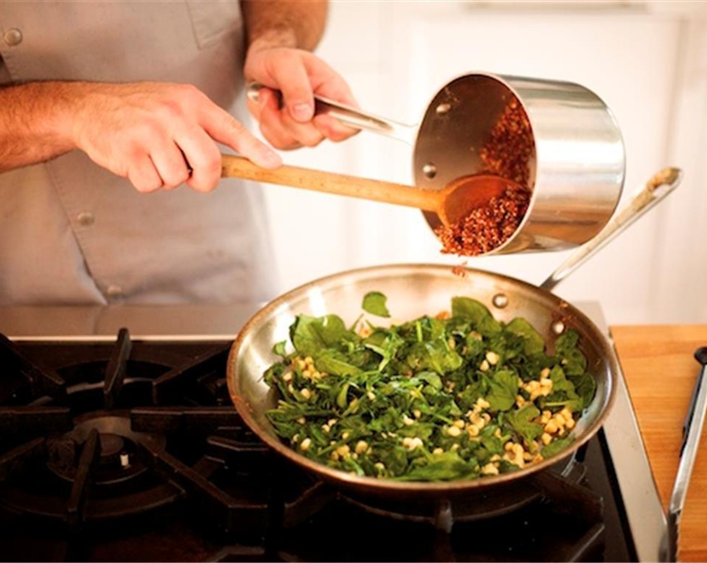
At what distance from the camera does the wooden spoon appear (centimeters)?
110.2 cm
